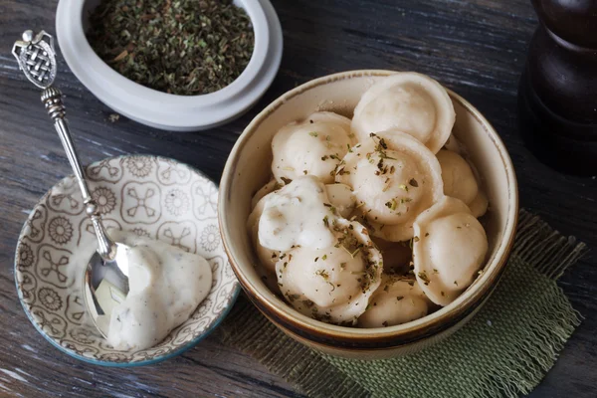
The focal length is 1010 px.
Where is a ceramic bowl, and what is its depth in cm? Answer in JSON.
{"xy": [258, 172], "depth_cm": 43.3}
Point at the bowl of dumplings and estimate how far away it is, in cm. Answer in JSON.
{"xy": [368, 213], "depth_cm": 38.8}
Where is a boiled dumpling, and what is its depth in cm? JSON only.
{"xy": [391, 182], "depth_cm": 38.4}
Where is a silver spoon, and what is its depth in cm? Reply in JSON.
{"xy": [110, 251], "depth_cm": 46.4}
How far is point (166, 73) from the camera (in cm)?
51.0
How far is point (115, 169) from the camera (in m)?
0.481
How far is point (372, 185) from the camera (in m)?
0.384
